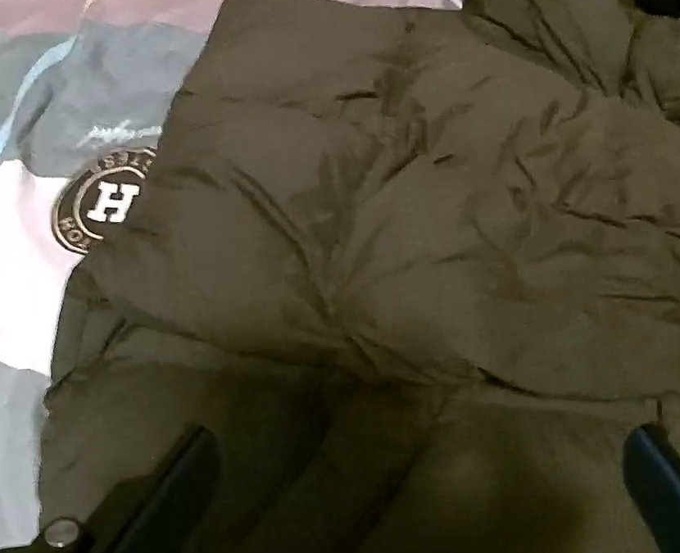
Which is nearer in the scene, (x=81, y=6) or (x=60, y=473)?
(x=60, y=473)

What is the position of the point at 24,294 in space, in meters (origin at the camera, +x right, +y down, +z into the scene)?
(-0.174, 0.008, 0.236)

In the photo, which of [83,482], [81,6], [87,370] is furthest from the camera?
[81,6]

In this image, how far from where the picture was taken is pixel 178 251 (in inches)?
7.87

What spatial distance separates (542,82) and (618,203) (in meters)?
0.08

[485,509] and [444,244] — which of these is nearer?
[485,509]

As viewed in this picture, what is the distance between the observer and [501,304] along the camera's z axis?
20.3cm

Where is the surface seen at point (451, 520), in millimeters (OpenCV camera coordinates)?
(40, 95, 176)

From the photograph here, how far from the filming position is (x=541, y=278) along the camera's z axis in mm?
210

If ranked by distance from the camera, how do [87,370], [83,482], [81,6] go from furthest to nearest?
[81,6] > [87,370] > [83,482]

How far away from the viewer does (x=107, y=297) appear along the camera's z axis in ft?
0.65

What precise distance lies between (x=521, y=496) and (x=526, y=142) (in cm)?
16.4

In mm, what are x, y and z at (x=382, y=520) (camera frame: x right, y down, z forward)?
(13, 92, 174)

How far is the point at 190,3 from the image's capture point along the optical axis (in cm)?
36.8

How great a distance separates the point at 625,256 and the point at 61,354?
0.871 ft

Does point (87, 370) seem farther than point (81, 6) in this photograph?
No

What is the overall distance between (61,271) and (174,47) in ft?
0.63

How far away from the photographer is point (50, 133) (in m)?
0.29

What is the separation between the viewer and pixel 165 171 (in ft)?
0.73

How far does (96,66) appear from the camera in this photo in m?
0.33

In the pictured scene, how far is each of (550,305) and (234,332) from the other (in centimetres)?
13.5

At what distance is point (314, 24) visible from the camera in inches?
10.01

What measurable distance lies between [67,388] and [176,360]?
5.5cm
